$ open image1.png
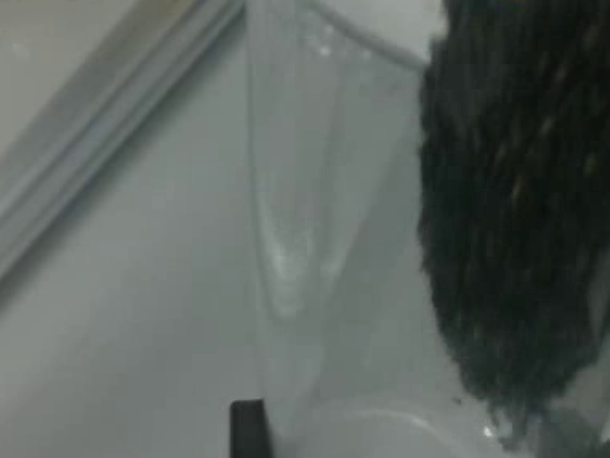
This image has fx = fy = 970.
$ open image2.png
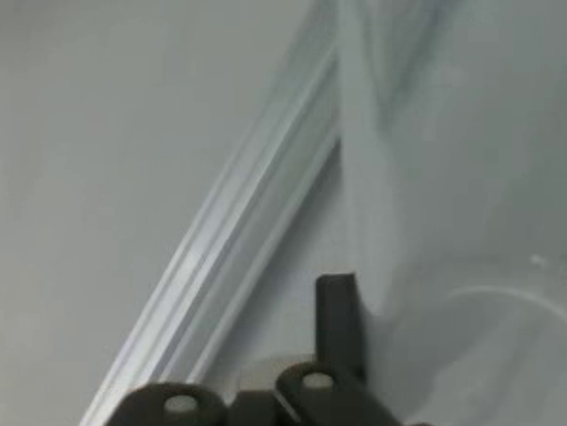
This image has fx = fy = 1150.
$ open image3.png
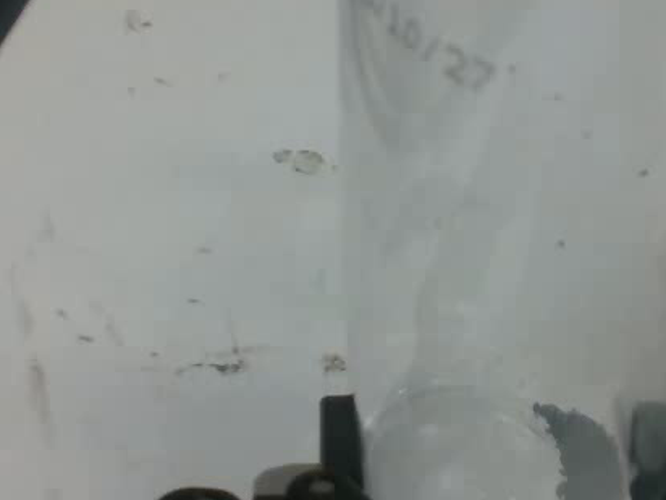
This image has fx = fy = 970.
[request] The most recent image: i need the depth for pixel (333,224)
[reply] Somewhere near 368 mm.
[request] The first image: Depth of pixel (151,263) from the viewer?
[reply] Estimated at 877 mm.
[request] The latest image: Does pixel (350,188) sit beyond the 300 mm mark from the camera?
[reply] Yes
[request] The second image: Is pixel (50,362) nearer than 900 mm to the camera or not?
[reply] No
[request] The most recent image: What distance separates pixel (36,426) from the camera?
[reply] Close to 325 mm.
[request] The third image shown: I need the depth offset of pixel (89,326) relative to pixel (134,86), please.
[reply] About -80 mm.
